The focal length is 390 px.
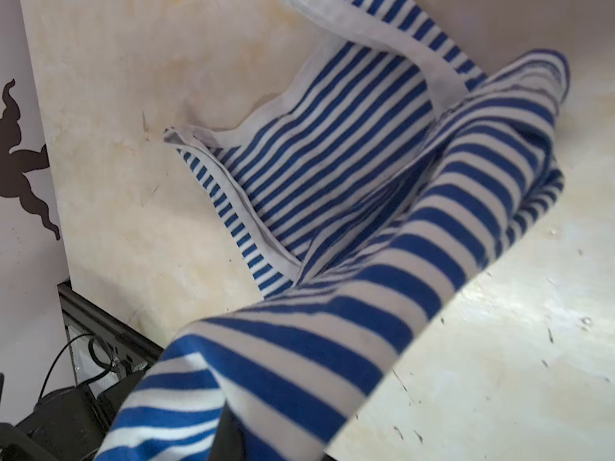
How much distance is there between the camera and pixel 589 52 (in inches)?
6.53

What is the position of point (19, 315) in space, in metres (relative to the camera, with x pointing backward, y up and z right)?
(-0.613, -0.130, -0.476)

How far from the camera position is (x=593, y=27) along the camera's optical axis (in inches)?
6.41

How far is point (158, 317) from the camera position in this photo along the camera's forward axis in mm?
453

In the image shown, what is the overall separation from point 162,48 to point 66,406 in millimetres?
341

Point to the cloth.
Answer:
(383,273)

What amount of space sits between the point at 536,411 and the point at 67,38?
1.777 feet

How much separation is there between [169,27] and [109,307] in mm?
382

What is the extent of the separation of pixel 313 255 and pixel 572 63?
0.17 meters

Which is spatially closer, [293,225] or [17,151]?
[293,225]

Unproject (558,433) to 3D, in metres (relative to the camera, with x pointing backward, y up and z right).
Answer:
(-0.221, -0.091, 0.121)

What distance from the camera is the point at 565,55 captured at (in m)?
0.17

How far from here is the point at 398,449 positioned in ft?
0.94

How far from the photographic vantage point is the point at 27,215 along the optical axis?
1.958 feet

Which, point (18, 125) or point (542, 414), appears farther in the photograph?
point (18, 125)

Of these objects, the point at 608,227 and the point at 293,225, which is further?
the point at 293,225

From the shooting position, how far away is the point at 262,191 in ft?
0.97

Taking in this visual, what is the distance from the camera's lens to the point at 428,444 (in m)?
0.27
